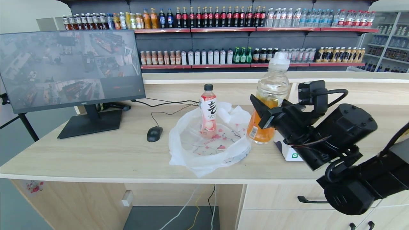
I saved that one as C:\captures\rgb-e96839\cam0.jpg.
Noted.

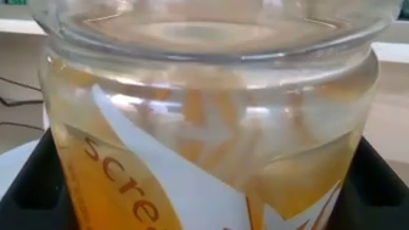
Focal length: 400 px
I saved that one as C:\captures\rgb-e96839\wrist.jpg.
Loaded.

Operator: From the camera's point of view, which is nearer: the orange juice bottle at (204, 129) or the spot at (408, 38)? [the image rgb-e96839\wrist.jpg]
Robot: orange juice bottle at (204, 129)
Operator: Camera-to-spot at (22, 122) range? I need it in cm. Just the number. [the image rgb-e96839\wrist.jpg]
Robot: 64.1
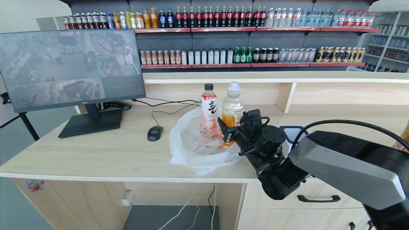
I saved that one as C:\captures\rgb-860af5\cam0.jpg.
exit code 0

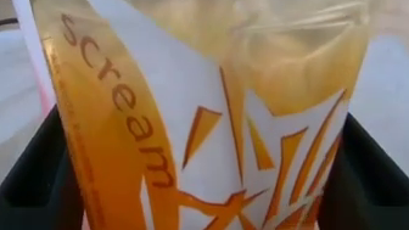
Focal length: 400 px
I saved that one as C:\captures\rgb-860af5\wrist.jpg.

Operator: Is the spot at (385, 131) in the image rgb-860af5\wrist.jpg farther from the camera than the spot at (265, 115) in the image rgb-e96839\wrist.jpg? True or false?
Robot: True
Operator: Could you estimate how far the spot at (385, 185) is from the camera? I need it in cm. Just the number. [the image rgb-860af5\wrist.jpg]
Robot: 8.9
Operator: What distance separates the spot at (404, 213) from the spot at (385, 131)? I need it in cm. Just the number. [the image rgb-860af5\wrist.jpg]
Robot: 9.8
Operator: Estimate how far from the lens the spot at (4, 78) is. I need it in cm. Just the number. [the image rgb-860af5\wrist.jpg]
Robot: 22.7
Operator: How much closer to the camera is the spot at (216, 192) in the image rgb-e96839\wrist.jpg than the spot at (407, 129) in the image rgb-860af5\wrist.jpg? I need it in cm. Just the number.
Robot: 9.8
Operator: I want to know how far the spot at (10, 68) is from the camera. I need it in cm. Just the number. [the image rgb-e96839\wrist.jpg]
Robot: 71.0
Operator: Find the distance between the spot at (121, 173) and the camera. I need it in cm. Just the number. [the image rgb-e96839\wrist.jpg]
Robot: 7.1
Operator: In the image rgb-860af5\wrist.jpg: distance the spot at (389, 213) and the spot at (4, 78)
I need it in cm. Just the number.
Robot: 21.7
